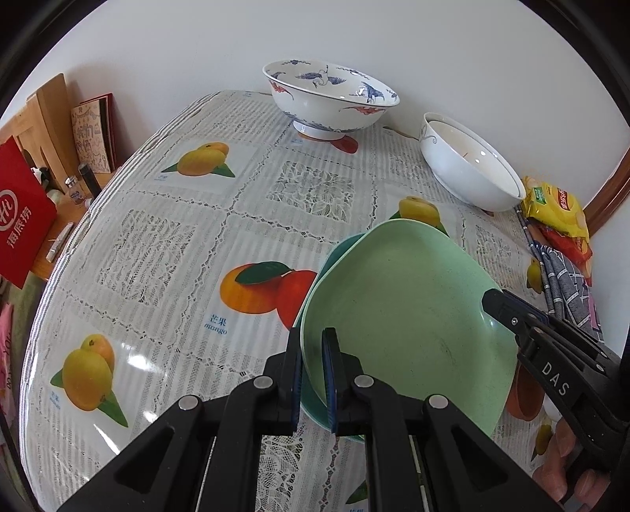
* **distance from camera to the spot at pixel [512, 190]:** 267 mm
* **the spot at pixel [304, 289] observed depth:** 183 mm
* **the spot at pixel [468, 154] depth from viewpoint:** 326 mm
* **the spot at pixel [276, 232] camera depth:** 200 mm
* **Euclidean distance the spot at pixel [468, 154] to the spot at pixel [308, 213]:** 341 mm
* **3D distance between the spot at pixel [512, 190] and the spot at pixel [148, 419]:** 509 mm
